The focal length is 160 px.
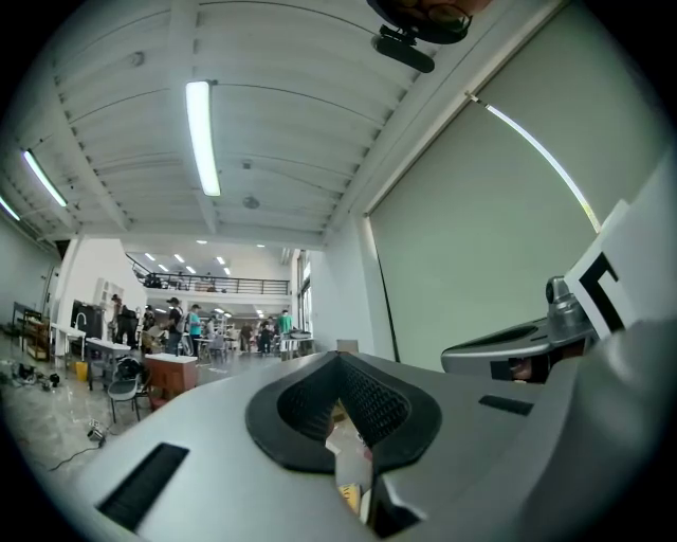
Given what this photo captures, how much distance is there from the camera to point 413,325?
137.0 centimetres

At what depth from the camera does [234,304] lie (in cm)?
406.2

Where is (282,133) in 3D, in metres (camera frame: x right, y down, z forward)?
(-0.526, -1.382, 1.247)

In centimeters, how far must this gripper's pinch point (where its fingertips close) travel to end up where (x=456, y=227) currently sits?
131.3

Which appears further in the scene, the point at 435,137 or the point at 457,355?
the point at 435,137

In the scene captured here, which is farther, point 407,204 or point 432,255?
point 407,204

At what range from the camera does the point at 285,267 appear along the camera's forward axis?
4.890m

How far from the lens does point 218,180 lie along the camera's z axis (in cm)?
127.7

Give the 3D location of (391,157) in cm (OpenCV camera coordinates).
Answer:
(57.0, -119.0, 138.1)

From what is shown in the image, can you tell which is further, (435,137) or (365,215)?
(365,215)

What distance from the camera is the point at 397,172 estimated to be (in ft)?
4.865

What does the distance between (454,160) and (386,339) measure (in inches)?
69.25

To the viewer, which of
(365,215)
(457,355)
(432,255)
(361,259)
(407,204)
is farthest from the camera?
(365,215)

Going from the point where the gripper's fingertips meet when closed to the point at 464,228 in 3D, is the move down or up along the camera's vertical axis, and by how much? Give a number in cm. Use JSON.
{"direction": "up", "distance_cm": 37.5}

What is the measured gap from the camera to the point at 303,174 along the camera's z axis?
1752 millimetres

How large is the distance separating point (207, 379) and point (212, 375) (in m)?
0.274

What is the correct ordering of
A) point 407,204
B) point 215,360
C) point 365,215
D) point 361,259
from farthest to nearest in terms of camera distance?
point 215,360 → point 365,215 → point 361,259 → point 407,204

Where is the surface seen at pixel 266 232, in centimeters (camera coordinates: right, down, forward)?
(-122.0, -71.3, 261.4)

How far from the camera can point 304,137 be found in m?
1.316

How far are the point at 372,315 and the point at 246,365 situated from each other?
3495mm

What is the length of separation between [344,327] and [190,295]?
4477mm

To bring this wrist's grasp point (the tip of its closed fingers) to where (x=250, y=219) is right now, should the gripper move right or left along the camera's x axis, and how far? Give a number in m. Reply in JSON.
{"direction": "left", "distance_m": 1.423}

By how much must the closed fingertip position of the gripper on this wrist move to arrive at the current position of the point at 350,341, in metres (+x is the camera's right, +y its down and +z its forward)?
(0.175, 0.813, 1.828)

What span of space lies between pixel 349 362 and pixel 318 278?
3.283 metres

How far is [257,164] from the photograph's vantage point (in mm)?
1519

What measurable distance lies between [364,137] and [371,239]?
3.919ft

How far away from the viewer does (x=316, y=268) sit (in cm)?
353.1
